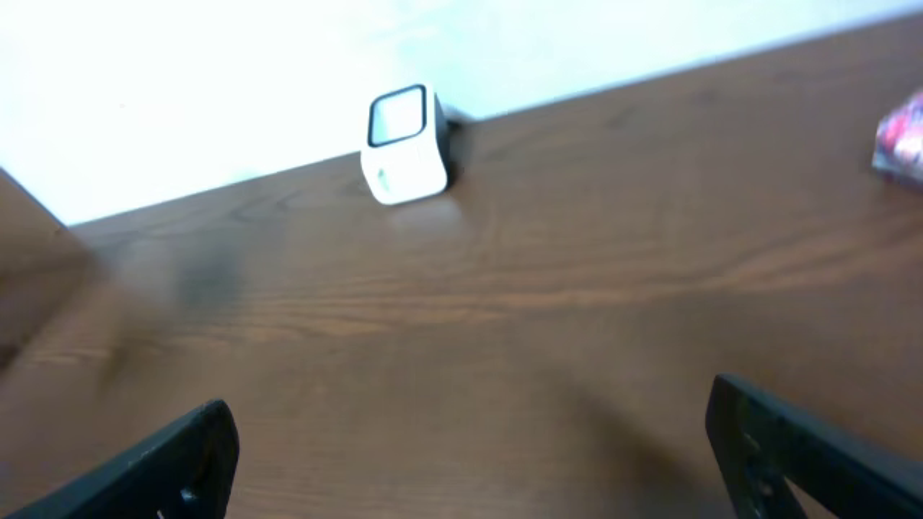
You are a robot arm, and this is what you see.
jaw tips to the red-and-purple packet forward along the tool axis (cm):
23
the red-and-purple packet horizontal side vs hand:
right
